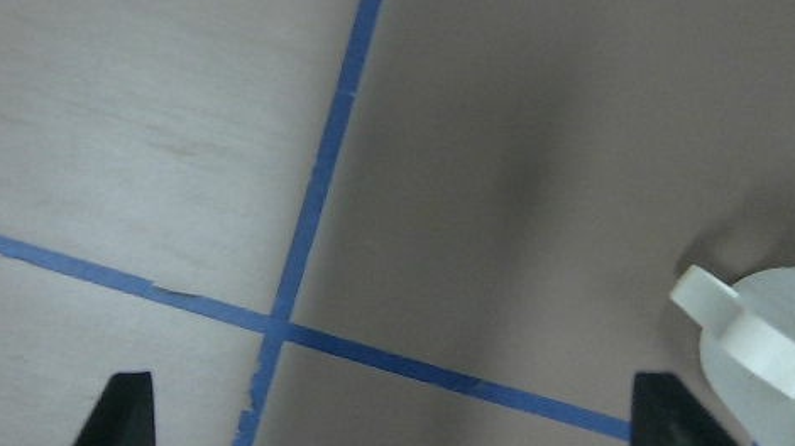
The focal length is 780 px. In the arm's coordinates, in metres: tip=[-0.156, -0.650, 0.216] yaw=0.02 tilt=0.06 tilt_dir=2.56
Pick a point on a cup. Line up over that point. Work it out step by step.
Cup: pixel (782, 331)
Going straight down, the gripper lands at: (376, 190)
Error right in the picture ~ 0.160 m
Error up in the picture ~ -0.046 m
Picture right, in the arm's axes = (cos(yaw), sin(yaw)) = (cos(0.02), sin(0.02)) = (1.000, 0.020)
Picture up, in the arm's axes = (-sin(yaw), cos(yaw)) = (-0.020, 1.000)
Move = error right * picture right + error up * picture up = 0.160 * (1.000, 0.020) + (-0.046) * (-0.020, 1.000) = (0.161, -0.043) m
Target = tip + move = (-0.156, -0.650) + (0.161, -0.043) = (0.005, -0.693) m
Distance to move = sqrt(0.161**2 + (-0.043)**2) = 0.167 m
Lined up before the move (within 0.02 m)? 0.167 >= 0.02, so no
